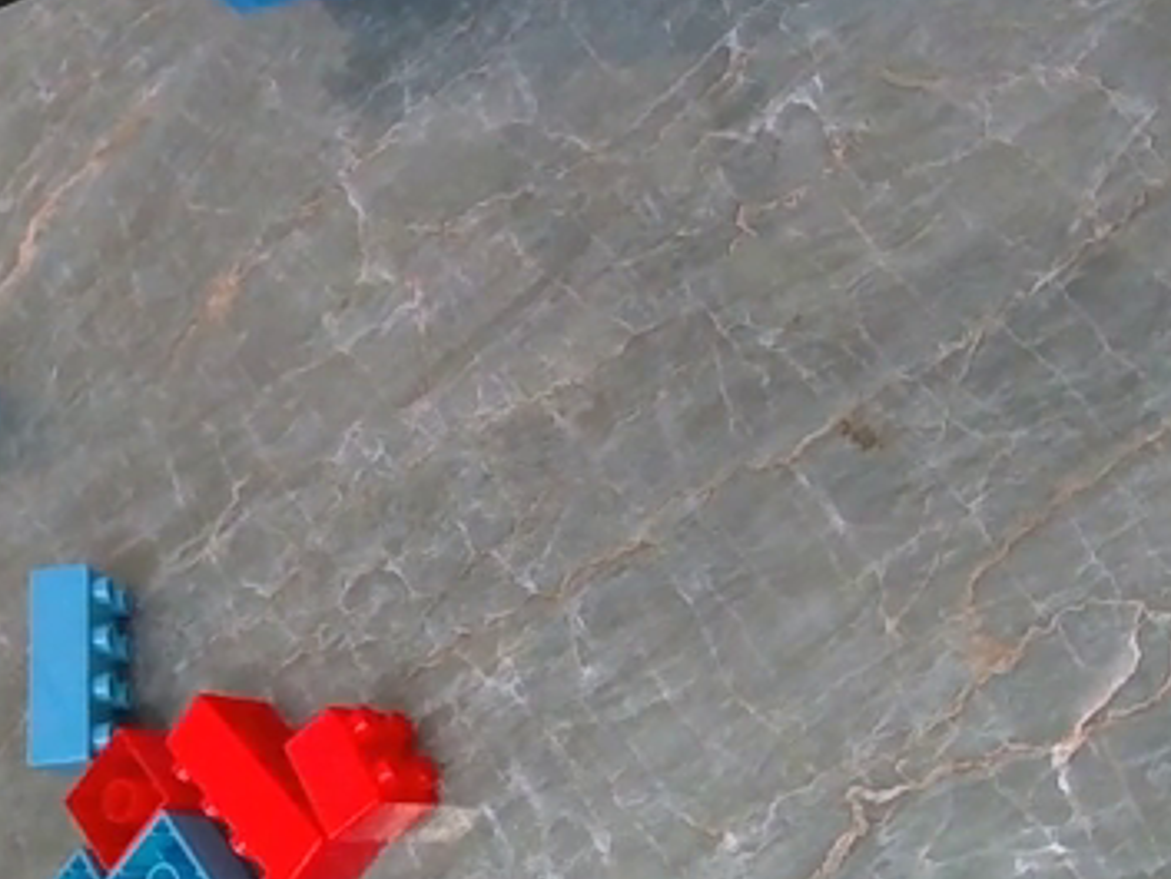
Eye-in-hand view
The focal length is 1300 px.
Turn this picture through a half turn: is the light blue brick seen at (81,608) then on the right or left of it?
right
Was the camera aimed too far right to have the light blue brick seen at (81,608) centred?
yes
